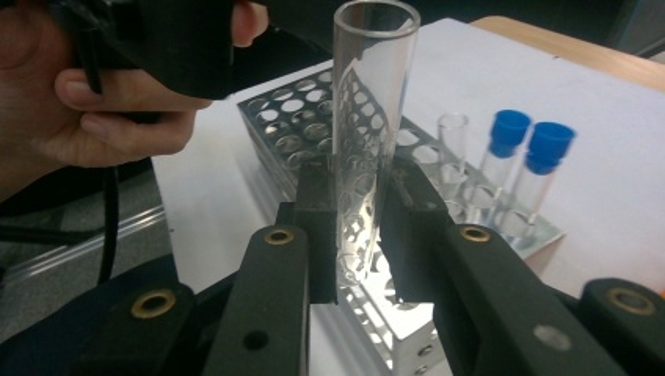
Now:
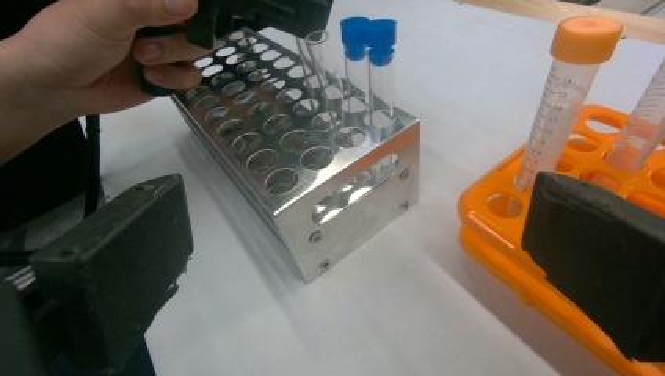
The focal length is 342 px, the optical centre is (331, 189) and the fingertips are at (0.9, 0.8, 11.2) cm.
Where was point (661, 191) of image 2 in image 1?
out of view
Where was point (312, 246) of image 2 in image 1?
[418, 359]
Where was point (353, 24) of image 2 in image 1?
[510, 119]
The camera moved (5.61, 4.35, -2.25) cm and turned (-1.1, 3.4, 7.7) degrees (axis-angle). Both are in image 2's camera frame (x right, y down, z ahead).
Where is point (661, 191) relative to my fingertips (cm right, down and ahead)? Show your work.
Same point in image 1: out of view, so can't triangulate
Depth by eye ≈ 16.4 cm
Right of the camera ≈ 16.0 cm
Down from the camera ≈ 0.1 cm
From the fingertips = (right, down, depth) − fingertips = (16.0, 0.1, 16.4) − (0.9, 0.8, 11.2) = (15.1, -0.7, 5.2) cm
Between the fingers? no
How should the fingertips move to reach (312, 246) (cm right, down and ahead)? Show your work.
Same point in image 1: (418, 359)
Lens distortion: small
Without the rotation = (418, 359) rotated by (1.1, -3.4, -7.7) degrees = (417, 337)
Disparity in x = 417 − 312 = 105 px
Pixels from centre = 417 − 331 = 86 px
Depth = (focal length × move right − pixels from centre × move ahead) / disparity = (342 × 5.61 − 86 × (-2.25)) / 105 = (1918.62 − (-193.5)) / 105 = 2112.12 / 105 = 20.1 cm
Right of the camera = (x − centre x) × depth / focal length = (312 − 331) × 20.1 / 342 = -1.1 cm
Down from the camera = (y − centre y) × depth / focal length = (246 − 189) × 20.1 / 342 = 3.4 cm
From the fingertips = (right, down, depth) − fingertips = (-1.1, 3.4, 20.1) − (0.9, 0.8, 11.2) = (-2.0, 2.6, 8.9) cm
Between the fingers? no
